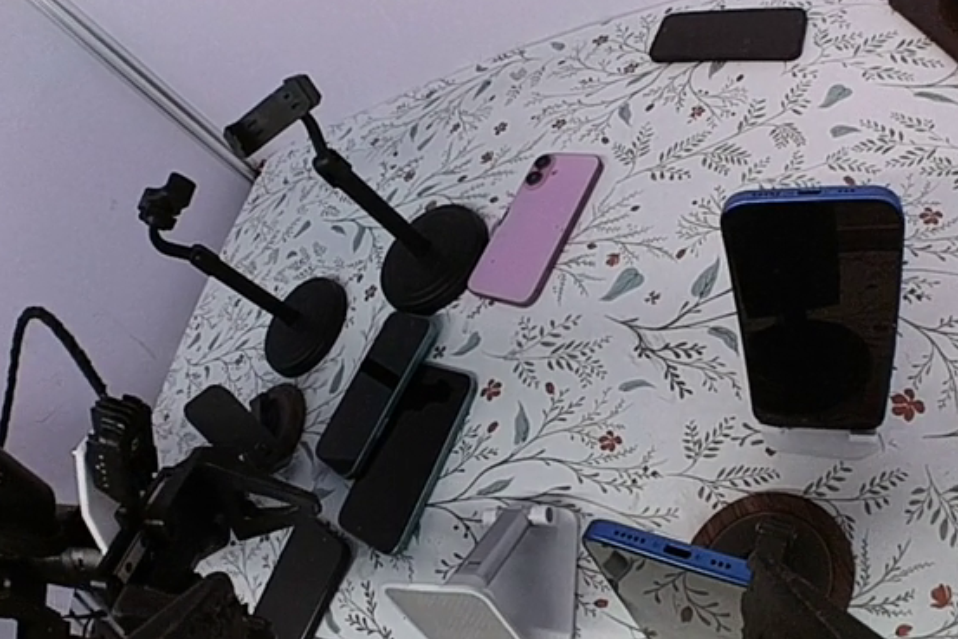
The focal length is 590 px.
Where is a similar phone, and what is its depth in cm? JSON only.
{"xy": [404, 340], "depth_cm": 48.4}
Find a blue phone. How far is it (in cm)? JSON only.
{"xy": [813, 253], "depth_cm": 19.7}
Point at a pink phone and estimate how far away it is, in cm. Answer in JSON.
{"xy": [536, 227], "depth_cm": 47.4}
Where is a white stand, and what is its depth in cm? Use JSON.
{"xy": [501, 620], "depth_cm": 24.9}
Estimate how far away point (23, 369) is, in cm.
63.6
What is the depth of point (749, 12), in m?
0.463
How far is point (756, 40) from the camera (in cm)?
44.2
